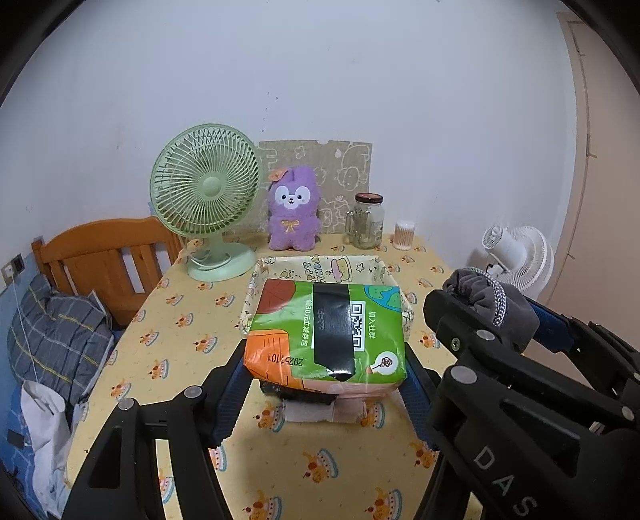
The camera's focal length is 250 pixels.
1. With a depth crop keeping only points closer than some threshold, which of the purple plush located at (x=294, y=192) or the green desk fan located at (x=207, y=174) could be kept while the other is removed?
the green desk fan
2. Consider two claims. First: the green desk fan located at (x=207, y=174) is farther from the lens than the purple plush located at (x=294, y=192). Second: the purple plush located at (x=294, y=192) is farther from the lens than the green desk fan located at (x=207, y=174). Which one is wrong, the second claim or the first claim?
the first claim
